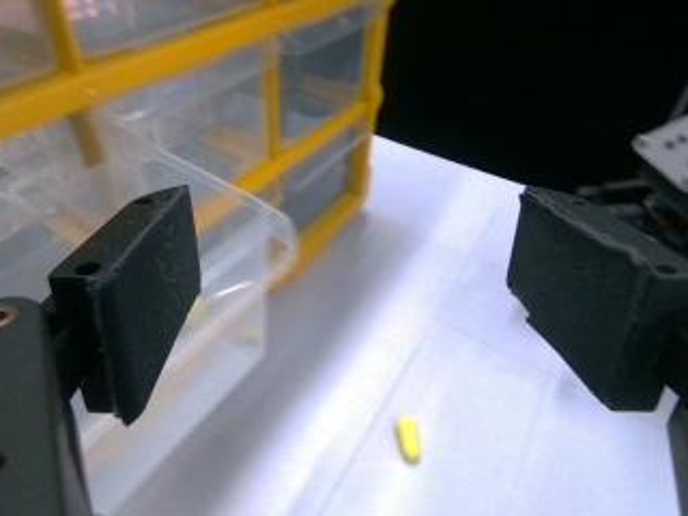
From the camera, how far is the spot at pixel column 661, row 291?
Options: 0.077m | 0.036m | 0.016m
0.077m
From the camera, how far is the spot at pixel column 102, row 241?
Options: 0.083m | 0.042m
0.083m
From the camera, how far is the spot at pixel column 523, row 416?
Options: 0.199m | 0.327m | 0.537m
0.327m
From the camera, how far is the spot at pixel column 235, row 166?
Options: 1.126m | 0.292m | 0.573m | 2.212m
0.292m
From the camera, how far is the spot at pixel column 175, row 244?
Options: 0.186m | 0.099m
0.099m
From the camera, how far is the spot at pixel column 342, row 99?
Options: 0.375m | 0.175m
0.375m
